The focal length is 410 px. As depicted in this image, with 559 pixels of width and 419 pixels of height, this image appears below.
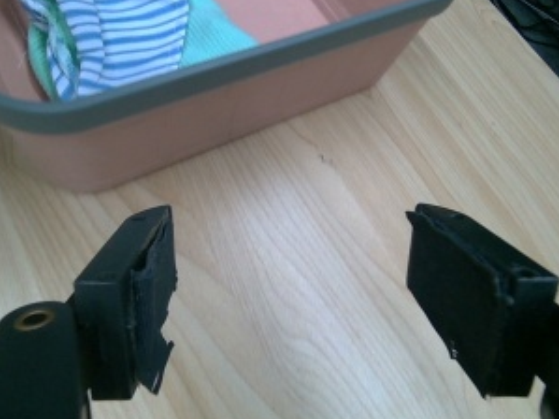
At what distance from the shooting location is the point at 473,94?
331 millimetres

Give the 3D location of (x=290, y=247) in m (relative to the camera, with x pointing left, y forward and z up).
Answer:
(-0.006, 0.239, -0.022)

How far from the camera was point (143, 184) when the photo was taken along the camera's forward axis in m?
0.231

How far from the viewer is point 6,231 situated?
0.665 ft

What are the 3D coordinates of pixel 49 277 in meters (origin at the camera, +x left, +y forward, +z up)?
(0.117, 0.200, -0.035)

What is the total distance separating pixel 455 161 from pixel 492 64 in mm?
117

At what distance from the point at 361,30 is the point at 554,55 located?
1.706 m

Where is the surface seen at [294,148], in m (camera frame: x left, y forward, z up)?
(-0.009, 0.267, 0.040)

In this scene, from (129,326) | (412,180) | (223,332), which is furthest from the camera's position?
(412,180)

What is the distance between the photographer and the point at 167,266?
9.3 centimetres

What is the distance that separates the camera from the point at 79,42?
0.706ft

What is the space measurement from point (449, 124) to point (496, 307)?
0.269 m

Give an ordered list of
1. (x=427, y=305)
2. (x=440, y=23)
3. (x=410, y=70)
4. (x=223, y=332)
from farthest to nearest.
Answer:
(x=440, y=23)
(x=410, y=70)
(x=223, y=332)
(x=427, y=305)

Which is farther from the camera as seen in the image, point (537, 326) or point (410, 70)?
point (410, 70)

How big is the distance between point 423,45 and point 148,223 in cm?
32.1

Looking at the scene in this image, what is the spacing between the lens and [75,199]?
21.9cm

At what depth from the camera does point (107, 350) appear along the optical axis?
6.7 cm

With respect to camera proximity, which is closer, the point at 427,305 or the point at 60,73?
the point at 427,305

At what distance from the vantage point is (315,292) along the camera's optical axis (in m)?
0.232

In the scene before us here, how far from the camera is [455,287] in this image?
0.083 meters

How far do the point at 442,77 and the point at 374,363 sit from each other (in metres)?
0.229

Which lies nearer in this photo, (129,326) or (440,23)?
(129,326)

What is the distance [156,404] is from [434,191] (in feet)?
0.706
